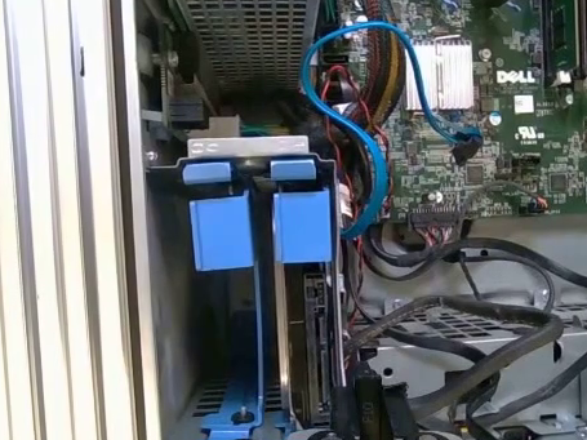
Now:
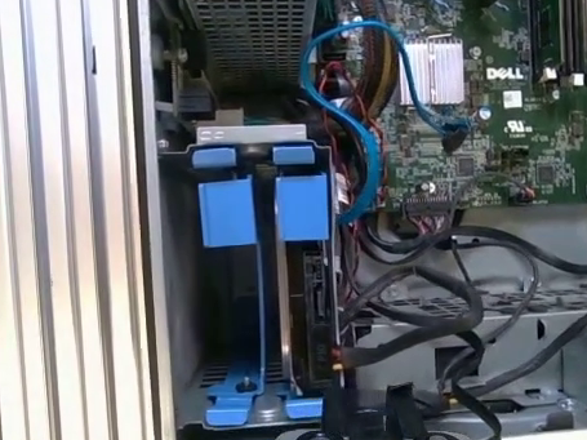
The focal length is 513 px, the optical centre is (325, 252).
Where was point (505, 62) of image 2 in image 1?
[516, 65]
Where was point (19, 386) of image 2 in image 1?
[3, 406]
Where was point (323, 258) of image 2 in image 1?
[325, 279]
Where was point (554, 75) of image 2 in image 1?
[567, 79]
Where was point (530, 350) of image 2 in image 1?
[547, 373]
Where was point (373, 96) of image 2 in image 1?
[378, 101]
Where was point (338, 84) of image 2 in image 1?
[341, 88]
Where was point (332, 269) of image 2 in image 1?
[335, 288]
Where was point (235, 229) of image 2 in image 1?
[230, 249]
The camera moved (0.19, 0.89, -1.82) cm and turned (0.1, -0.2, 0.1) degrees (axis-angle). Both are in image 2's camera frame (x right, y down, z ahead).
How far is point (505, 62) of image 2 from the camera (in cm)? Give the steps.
In image 1: (516, 65)
Lens distortion: small
With the camera's turn undone = (516, 65) rotated by (-0.1, 0.2, -0.1) degrees = (518, 65)
Shift in x = 518 - 505 = 13 px
Pixels from centre = 518 - 325 = 193 px
Depth = (focal length * move right - pixels from centre * move ahead) / shift = (513 * 0.19 - 193 * (-1.82)) / 13 = (97.47 - (-351.26)) / 13 = 448.73 / 13 = 34.5 cm
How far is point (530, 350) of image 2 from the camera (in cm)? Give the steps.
In image 1: (547, 373)
Lens distortion: small
With the camera's turn undone = (547, 373) rotated by (-0.1, 0.2, -0.1) degrees = (549, 374)
Shift in y = 374 - 350 = 24 px
Pixels from centre = 374 - 252 = 122 px
Depth = (focal length * move down - pixels from centre * move ahead) / shift = (513 * 0.89 - 122 * (-1.82)) / 24 = (456.57 - (-222.04)) / 24 = 678.61 / 24 = 28.3 cm
